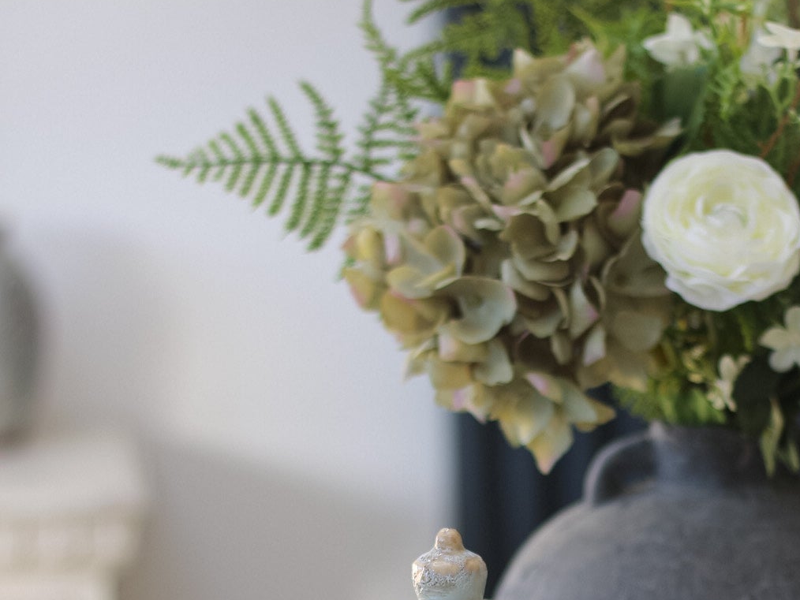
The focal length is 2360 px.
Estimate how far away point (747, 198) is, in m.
1.100
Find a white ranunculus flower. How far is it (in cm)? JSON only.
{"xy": [723, 229], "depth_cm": 109.1}
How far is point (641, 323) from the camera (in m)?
1.149
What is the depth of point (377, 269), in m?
1.167
